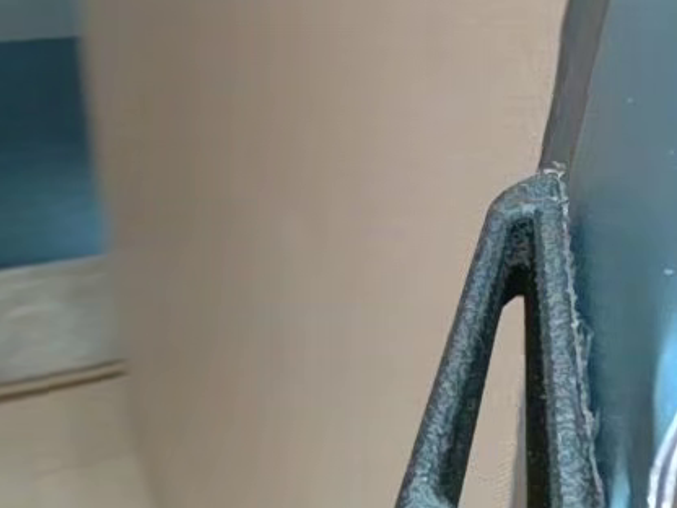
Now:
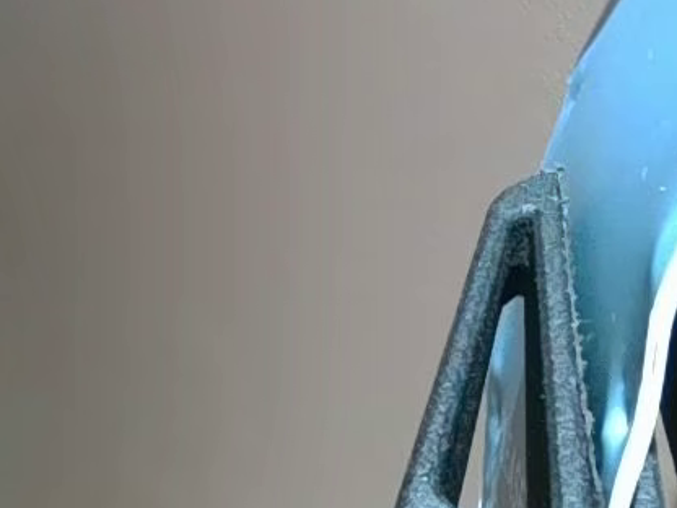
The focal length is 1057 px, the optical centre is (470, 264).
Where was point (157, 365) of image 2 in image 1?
[255, 259]
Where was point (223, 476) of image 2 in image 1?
[296, 378]
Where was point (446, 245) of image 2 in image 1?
[475, 166]
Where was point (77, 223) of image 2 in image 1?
[208, 109]
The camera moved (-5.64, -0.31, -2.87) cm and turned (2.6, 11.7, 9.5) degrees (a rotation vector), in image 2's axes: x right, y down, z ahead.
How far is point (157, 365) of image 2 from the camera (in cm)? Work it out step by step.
In image 1: (255, 259)
Lens distortion: small
With the camera's turn undone = (255, 259) rotated by (-2.6, -11.7, -9.5) degrees = (24, 365)
Shift in x = 24 - 157 = -133 px
Pixels from centre = 24 - 470 = -446 px
Depth = (focal length × move right - pixels from centre × move ahead) / shift = (1057 × (-5.64) - (-446) × (-2.87)) / (-133) = (-5961.48 - 1280.02) / (-133) = -7241.5 / (-133) = 54.4 cm
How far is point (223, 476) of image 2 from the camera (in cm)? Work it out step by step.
In image 1: (296, 378)
Lens distortion: small
With the camera's turn undone = (296, 378) rotated by (-2.6, -11.7, -9.5) degrees = (90, 482)
Shift in x = 90 - 223 = -133 px
Pixels from centre = 90 - 470 = -380 px
Depth = (focal length × move right - pixels from centre × move ahead) / shift = (1057 × (-5.64) - (-380) × (-2.87)) / (-133) = (-5961.48 - 1090.6) / (-133) = -7052.08 / (-133) = 53.0 cm
